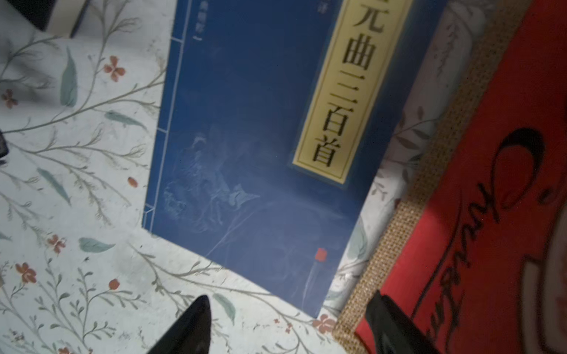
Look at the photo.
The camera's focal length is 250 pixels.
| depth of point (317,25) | 4.7 inches. |
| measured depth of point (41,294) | 8.7 inches. |
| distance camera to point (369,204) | 5.7 inches. |
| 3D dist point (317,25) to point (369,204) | 3.8 inches. |
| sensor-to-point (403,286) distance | 5.3 inches. |
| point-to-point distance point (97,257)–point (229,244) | 4.4 inches. |
